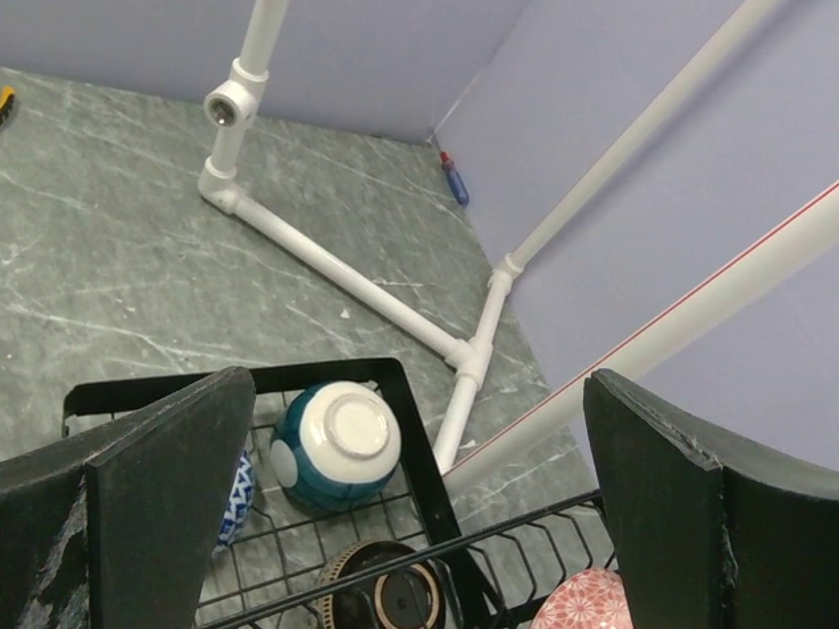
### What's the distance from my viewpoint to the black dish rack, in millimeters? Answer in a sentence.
The range from the camera to the black dish rack is 586 millimetres.

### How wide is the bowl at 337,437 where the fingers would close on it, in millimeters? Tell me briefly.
For the bowl at 337,437, the width is 110 millimetres.

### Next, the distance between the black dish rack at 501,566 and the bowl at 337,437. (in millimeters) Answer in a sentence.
Measured point to point, the black dish rack at 501,566 and the bowl at 337,437 are 246 millimetres apart.

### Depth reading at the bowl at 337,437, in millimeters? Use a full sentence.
The distance between the camera and the bowl at 337,437 comes out to 468 millimetres.

